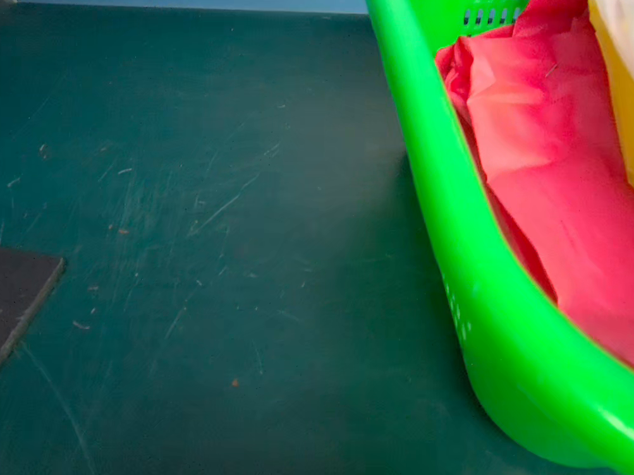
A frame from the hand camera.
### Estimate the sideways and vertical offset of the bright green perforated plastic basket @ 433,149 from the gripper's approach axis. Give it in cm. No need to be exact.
2 centimetres to the right and 6 centimetres up

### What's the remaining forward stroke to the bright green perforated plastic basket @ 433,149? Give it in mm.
40 millimetres

